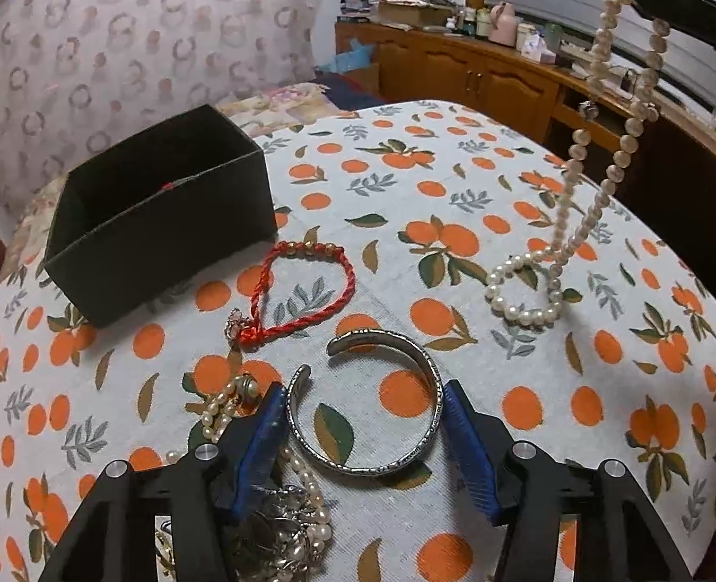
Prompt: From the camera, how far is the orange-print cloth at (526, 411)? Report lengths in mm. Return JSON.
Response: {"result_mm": 122}

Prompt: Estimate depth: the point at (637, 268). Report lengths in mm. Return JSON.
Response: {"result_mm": 181}

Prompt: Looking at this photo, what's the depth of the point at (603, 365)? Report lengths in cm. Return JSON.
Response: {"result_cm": 13.4}

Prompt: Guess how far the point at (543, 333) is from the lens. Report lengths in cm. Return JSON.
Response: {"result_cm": 14.8}

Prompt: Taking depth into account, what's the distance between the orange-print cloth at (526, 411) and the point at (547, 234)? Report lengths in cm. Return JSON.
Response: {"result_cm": 13.1}

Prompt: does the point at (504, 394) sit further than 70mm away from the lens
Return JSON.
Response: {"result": true}

